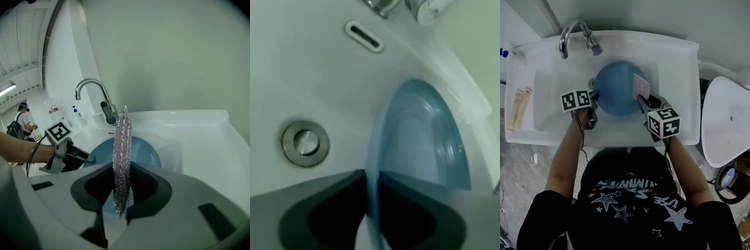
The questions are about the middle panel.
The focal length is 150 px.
**How far off is the spot at (337, 20) from the drain at (304, 141)? Round it.**
about 16 centimeters

**What's the range from the camera to the drain at (304, 141)? Round it.**
about 19 centimeters

**What distance is the spot at (351, 157) from the camera at? Round it.**
about 22 centimeters

**Please tell me the depth of the spot at (312, 174) as seen from the camera. Round it.**
about 18 centimeters

**Which sits in front relative to the camera, the spot at (371, 8) or the spot at (497, 34)?**
the spot at (371, 8)

**What depth would a depth sensor at the camera report for the spot at (459, 65)? Round it.**
about 31 centimeters

